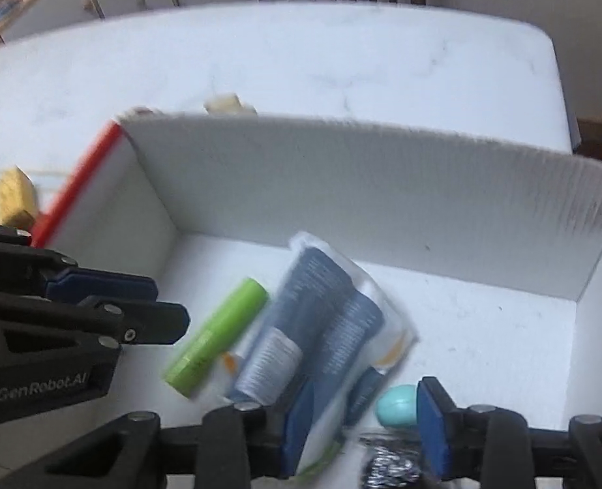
Question: Who is nearer to the camera, the spot at pixel (147, 76) or the spot at pixel (530, 409)? Format: JSON
Answer: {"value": "spot at pixel (530, 409)"}

Question: The spot at pixel (242, 34) closer than the spot at pixel (357, 338)? Format: JSON
Answer: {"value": false}

Question: How far does the spot at pixel (240, 99) sit from the spot at pixel (357, 338) (cm)? Format: JSON
Answer: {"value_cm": 28.3}

Question: how far away is the spot at pixel (586, 165) from the camera in this shot
Report lengths in cm. Format: JSON
Answer: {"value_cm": 17.8}

Question: Give me the range from the camera to the spot at pixel (566, 354). Report lengths in cm. Format: JSON
Answer: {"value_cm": 23.6}

